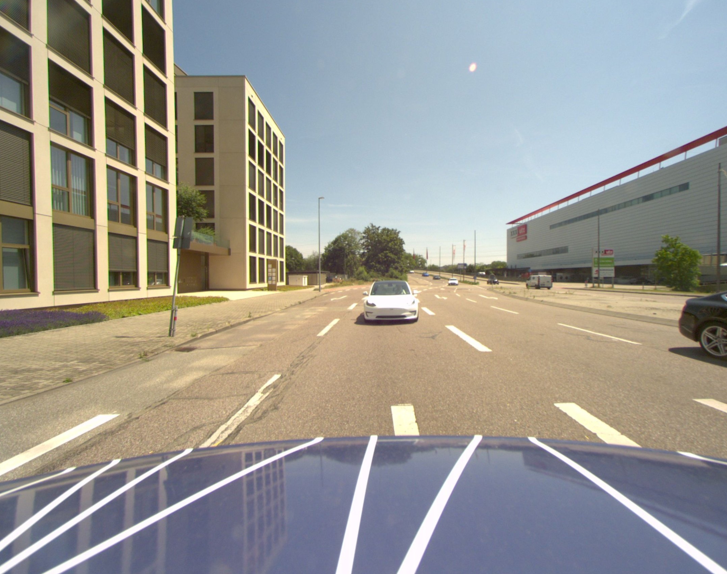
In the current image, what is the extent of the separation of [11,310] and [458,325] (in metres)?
16.7

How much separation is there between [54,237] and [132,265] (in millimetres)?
4393

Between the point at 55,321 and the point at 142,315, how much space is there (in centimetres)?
326

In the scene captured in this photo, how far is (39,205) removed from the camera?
43.3ft

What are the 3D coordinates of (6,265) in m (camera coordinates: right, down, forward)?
(-13.95, -0.84, 12.63)

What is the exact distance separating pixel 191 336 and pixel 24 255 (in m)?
9.77

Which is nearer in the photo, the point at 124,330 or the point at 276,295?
the point at 124,330

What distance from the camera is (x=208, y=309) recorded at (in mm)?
16754

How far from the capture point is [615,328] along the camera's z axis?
8986mm

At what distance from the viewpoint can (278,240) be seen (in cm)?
4440

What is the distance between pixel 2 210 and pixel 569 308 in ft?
76.4

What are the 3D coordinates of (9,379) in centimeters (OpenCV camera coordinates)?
(-642, 168, 590)

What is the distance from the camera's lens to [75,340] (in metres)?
9.08

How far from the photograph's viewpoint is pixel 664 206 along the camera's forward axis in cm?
6954

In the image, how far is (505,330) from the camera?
891 cm

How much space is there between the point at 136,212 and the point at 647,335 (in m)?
23.9

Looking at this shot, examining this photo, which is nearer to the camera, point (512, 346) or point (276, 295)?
point (512, 346)

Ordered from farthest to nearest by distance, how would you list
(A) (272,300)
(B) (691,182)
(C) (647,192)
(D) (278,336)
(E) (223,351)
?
(C) (647,192), (B) (691,182), (A) (272,300), (D) (278,336), (E) (223,351)

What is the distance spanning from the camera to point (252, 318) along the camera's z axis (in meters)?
13.9

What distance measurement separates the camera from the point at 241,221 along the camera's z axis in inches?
1318

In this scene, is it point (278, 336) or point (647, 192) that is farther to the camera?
point (647, 192)

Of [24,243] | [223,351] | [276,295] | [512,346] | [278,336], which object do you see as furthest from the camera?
[276,295]

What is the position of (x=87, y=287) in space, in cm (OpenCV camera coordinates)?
(-1337, 0, 1552)
